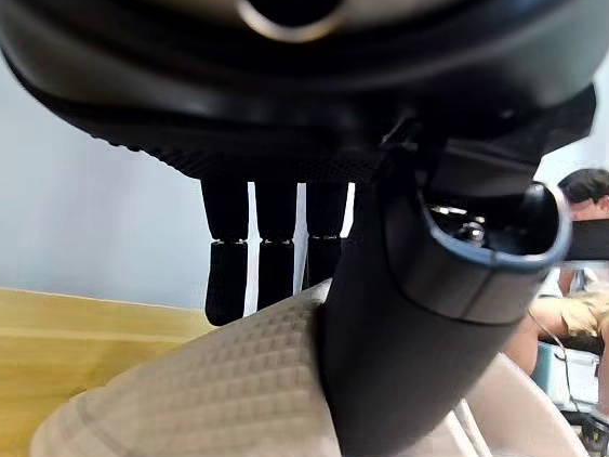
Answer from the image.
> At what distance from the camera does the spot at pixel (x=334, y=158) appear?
Somewhere near 7.4 centimetres.
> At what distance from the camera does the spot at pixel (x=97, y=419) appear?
Somewhere near 10.1 centimetres.
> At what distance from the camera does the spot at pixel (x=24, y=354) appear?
Somewhere near 13.1 centimetres.
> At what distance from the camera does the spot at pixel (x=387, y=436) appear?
Somewhere near 7.6 centimetres.
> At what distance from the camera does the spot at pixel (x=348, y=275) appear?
Somewhere near 6.5 centimetres.
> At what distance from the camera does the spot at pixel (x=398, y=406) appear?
Somewhere near 6.8 centimetres.
